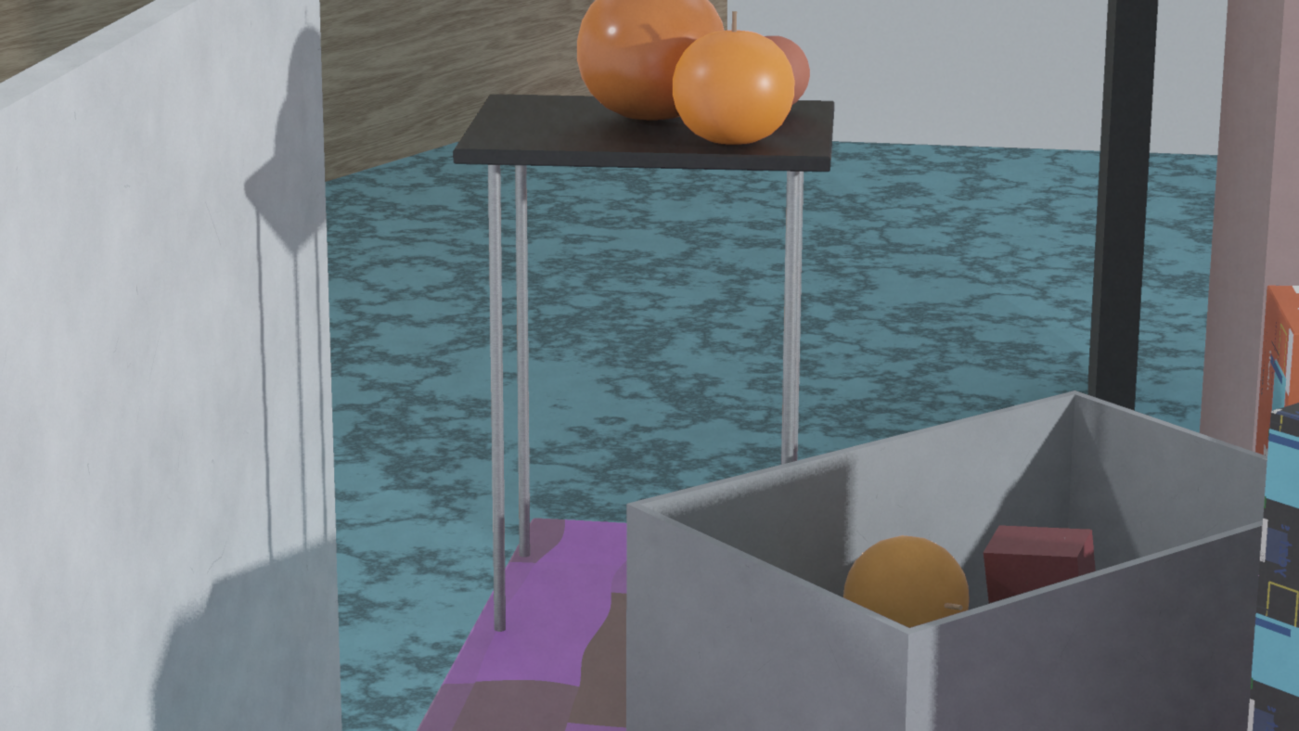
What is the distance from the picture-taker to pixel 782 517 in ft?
4.576

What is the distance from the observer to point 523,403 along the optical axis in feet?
5.167

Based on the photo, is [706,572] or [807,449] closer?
[706,572]

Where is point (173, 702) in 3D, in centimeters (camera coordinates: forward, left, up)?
(139.5, 23.6, -16.8)

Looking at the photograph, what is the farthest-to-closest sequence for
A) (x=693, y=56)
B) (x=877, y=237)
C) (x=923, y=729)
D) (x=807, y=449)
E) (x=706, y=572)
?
(x=877, y=237) > (x=807, y=449) > (x=693, y=56) > (x=706, y=572) > (x=923, y=729)

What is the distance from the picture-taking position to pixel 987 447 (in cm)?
147.2

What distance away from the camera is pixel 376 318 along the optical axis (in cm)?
464.7

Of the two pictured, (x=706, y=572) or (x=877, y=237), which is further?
(x=877, y=237)

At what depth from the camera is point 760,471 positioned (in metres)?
1.382

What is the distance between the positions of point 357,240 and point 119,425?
386.1 cm

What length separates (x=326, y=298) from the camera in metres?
1.650

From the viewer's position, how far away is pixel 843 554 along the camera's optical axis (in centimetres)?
142.7

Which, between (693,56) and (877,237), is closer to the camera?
(693,56)

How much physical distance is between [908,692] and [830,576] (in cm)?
23.5

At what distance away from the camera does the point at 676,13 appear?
143.8 centimetres

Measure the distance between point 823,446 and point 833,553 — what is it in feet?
8.564

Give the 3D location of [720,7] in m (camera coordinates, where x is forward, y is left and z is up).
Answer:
(6.733, -0.170, 0.858)

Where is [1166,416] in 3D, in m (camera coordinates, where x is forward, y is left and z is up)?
(4.169, -0.768, -0.075)

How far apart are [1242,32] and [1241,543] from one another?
164.1 cm

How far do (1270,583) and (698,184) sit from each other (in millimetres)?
4432

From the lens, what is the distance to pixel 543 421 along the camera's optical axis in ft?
13.556

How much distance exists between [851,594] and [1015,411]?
175 millimetres

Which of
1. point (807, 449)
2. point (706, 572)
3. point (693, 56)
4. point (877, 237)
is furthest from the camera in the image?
point (877, 237)
